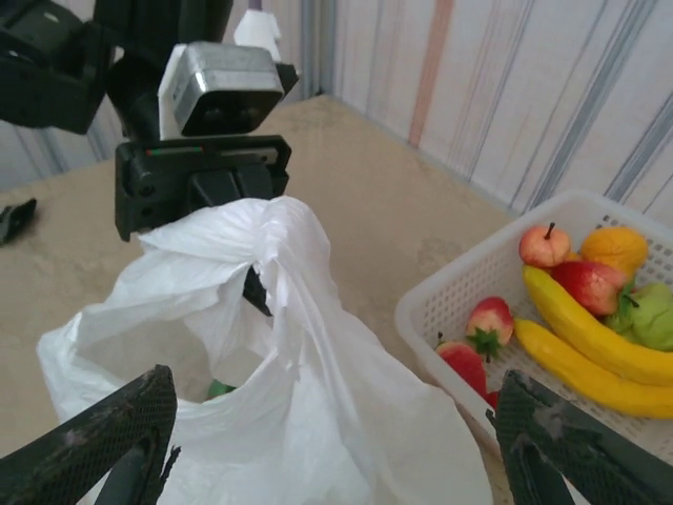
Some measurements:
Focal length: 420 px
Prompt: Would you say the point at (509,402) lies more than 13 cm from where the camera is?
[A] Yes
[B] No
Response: B

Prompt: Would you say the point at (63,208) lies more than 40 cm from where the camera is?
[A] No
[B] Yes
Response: B

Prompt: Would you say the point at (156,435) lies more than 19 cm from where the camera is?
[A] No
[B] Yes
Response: A

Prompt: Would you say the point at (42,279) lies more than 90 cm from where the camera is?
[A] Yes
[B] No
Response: B

